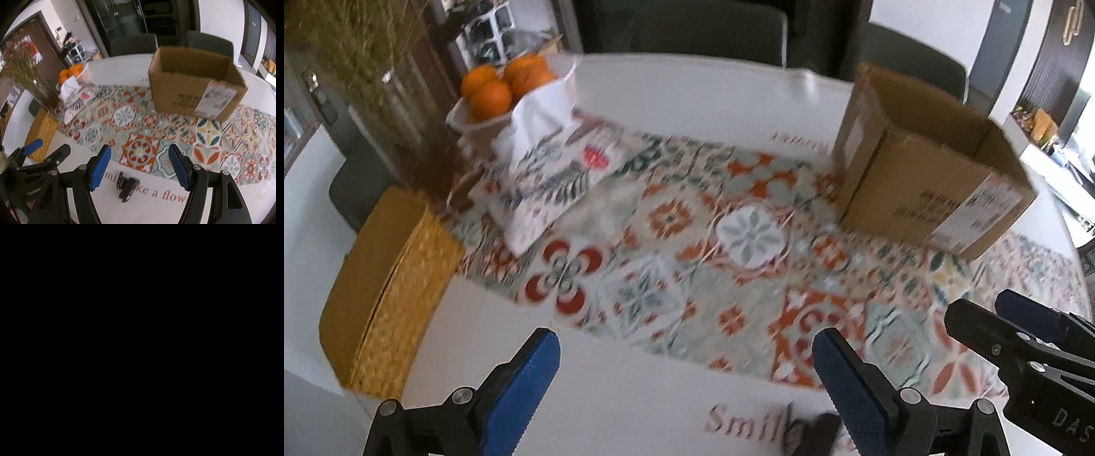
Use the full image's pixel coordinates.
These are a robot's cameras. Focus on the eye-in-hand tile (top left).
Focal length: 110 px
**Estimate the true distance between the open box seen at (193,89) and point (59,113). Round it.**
roughly 58cm

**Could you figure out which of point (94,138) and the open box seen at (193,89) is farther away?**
point (94,138)

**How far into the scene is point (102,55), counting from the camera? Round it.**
roughly 158cm

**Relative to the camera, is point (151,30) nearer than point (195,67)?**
no

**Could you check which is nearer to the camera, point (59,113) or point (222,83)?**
point (222,83)

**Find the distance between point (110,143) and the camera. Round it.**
roughly 32cm

